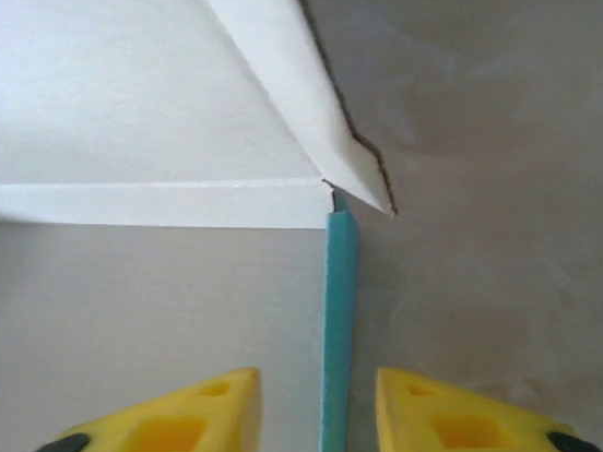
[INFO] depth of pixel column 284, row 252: 141 mm
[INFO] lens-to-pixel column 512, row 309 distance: 118 mm
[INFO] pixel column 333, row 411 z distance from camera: 119 mm
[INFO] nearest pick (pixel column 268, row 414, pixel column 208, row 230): pixel column 268, row 414
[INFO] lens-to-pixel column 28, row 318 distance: 166 mm
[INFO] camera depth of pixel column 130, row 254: 159 mm
